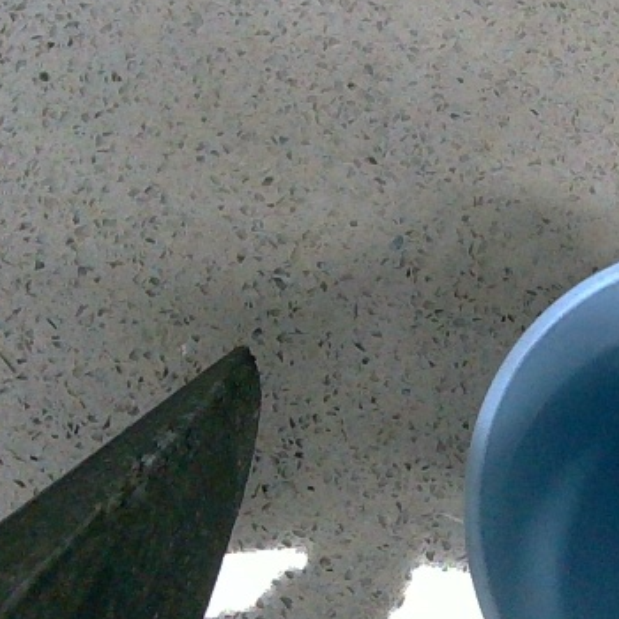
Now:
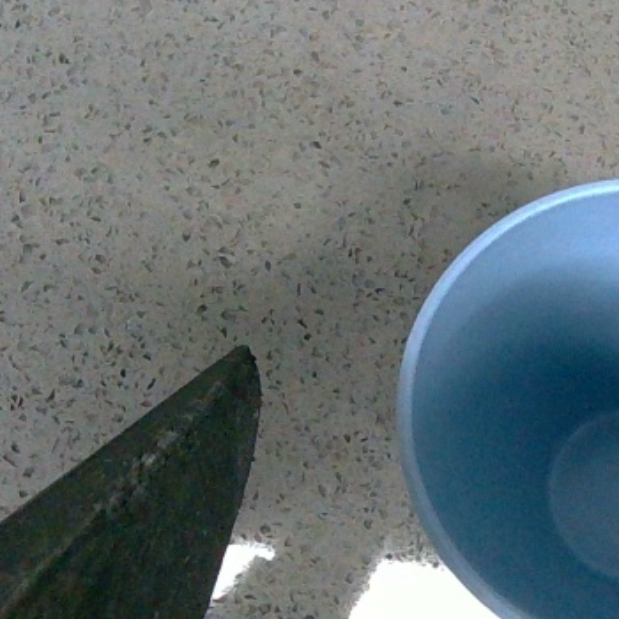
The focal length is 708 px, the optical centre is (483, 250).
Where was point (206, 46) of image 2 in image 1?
[258, 61]
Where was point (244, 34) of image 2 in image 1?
[297, 47]
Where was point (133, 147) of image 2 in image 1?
[186, 166]
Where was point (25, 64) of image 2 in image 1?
[78, 83]
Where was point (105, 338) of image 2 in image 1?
[160, 363]
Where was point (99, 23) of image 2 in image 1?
[151, 39]
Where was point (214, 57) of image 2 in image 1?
[267, 72]
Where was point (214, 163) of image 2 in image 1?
[268, 181]
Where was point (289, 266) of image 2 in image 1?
[345, 287]
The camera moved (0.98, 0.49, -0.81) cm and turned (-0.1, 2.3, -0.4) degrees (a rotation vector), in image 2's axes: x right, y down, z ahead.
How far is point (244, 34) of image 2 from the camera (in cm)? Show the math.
In image 1: (297, 47)
Lens distortion: small
Corrected for the turn = (297, 47) rotated by (0.1, -2.3, 0.4) degrees = (268, 42)
Shift in x = 268 - 244 = 24 px
Pixels from centre = 268 - 483 = -215 px
Depth = (focal length × move right - pixels from centre × move ahead) / shift = (708 × 0.98 - (-215) × (-0.81)) / 24 = (693.84 - 174.15) / 24 = 519.69 / 24 = 21.7 cm
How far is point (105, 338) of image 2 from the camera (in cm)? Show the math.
In image 1: (160, 363)
Lens distortion: small
Corrected for the turn = (160, 363) rotated by (0.1, -2.3, 0.4) degrees = (124, 362)
Shift in y = 362 - 338 = 24 px
Pixels from centre = 362 - 250 = 112 px
Depth = (focal length × move down - pixels from centre × move ahead) / shift = (708 × 0.49 - 112 × (-0.81)) / 24 = (346.92 - (-90.72)) / 24 = 437.64 / 24 = 18.2 cm
